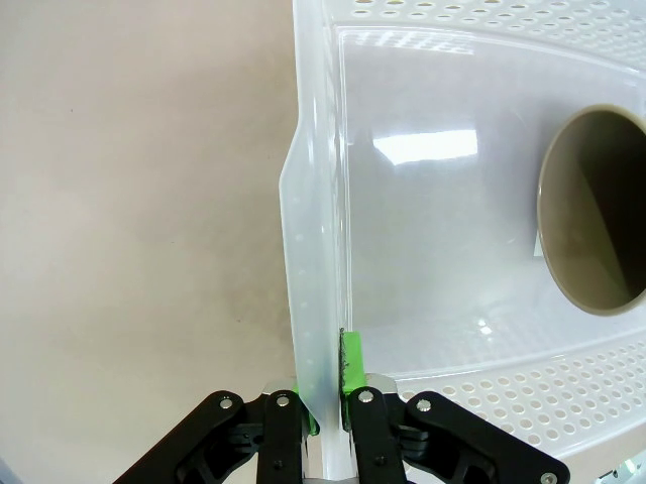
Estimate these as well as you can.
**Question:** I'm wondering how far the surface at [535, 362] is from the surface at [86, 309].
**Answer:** 27.4 centimetres.

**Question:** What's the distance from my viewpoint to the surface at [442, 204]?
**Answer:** 16.4 centimetres.

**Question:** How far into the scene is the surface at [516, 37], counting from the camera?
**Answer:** 13.6 centimetres.

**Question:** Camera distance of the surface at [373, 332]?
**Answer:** 18.5 centimetres.

